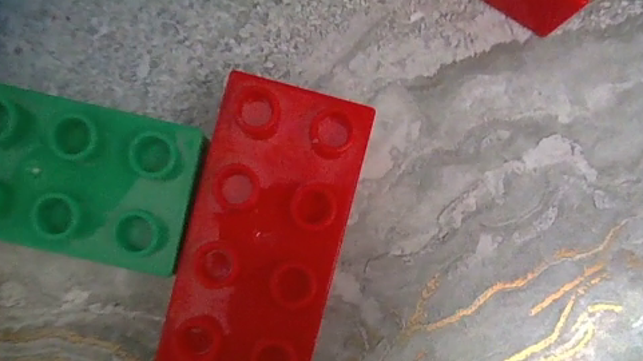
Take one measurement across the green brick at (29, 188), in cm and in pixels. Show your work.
Actual size ≈ 3.1 cm
Opposite edges: (18, 244), (50, 96)
Size in the image = sqrt((50 - 18)^2 + (244 - 96)^2) = 151 px
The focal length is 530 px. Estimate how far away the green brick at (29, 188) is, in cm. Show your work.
Distance from the camera = focal length * actual size / size in the image = 530 * 3.1 / 151 = 10.9 cm
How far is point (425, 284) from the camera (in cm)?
12.9
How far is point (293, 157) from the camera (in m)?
0.109
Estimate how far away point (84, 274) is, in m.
0.126
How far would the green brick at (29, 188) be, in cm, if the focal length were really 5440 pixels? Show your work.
Distance from the camera = focal length * actual size / size in the image = 5440 * 3.1 / 151 = 111.7 cm
